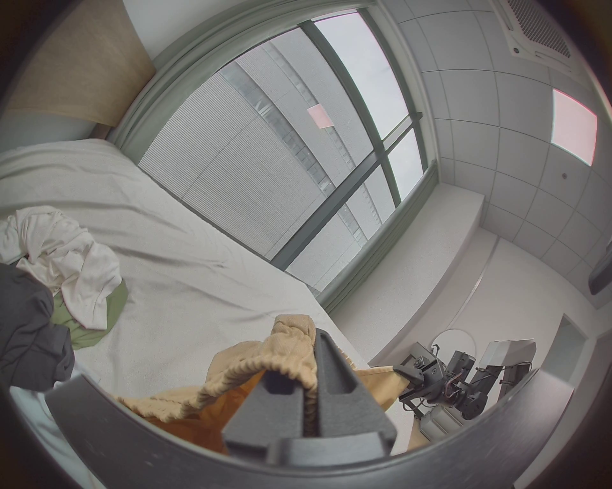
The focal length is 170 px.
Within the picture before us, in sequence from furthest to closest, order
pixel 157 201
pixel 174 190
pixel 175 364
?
pixel 174 190 → pixel 157 201 → pixel 175 364

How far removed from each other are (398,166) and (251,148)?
5.615 ft

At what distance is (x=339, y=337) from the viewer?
3.478 ft

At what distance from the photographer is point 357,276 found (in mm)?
1959

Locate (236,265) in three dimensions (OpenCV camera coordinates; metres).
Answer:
(-0.357, 0.106, 0.820)

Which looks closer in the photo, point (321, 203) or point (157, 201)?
point (157, 201)

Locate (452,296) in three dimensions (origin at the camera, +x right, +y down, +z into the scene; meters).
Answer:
(2.160, 0.758, 1.841)

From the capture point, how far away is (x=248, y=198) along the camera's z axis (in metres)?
1.195

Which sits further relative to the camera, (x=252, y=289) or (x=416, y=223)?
(x=416, y=223)

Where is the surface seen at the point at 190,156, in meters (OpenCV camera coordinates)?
(-0.740, -0.572, 0.855)

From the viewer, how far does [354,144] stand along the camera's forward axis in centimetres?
143.4

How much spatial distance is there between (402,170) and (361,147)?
0.739m

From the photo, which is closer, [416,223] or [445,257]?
[445,257]

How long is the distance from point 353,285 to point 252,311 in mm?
1619

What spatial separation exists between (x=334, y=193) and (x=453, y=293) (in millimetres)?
2265

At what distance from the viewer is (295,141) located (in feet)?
3.823

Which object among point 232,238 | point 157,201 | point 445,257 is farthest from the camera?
point 445,257

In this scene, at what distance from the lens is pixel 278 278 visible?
1203 mm

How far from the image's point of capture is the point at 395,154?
1.646 meters

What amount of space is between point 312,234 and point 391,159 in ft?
4.259

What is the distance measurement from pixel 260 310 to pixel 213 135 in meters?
1.098

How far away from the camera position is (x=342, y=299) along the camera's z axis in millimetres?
1972

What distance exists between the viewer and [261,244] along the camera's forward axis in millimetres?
1419
